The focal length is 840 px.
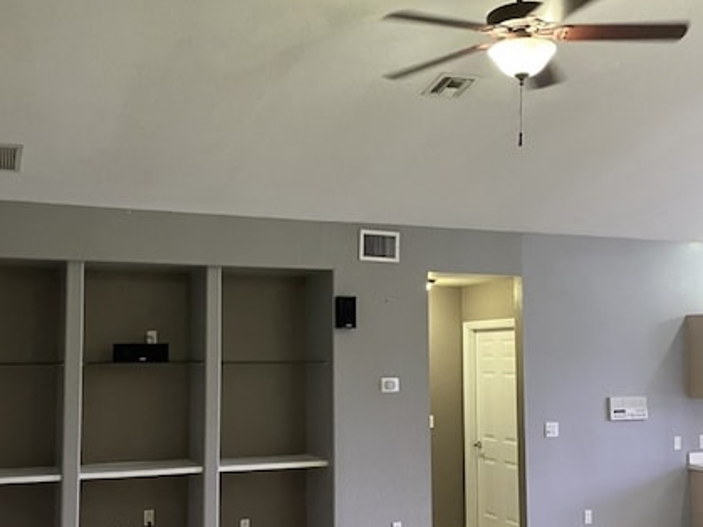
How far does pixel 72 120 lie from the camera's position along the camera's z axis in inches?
183

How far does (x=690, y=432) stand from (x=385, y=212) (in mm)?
3526

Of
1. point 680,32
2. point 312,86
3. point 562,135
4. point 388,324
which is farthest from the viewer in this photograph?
point 388,324

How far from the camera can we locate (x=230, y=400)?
6.56 m

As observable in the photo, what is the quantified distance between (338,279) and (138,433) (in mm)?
1912

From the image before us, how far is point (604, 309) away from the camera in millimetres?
7300

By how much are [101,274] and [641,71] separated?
396cm

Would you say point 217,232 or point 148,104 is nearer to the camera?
point 148,104

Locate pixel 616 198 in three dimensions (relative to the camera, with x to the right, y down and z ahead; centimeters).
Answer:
(203, -49, 658)

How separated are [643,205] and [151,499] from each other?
4.44 metres

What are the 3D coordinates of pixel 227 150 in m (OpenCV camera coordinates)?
(-0.76, -0.69, 5.17)

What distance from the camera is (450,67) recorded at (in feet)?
14.6

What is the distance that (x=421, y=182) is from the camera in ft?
19.4

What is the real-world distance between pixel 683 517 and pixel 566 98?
4.35 m

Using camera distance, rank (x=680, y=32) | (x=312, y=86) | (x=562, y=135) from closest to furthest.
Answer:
(x=680, y=32)
(x=312, y=86)
(x=562, y=135)

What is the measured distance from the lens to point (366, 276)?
643cm

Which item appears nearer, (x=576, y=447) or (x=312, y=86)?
(x=312, y=86)

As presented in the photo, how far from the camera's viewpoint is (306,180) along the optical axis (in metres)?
5.67

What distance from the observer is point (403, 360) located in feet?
21.3

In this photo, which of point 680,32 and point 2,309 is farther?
point 2,309

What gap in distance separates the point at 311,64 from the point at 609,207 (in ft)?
10.9

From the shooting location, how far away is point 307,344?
678 centimetres

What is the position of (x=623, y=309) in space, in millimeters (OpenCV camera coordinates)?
(2347, 401, 7378)
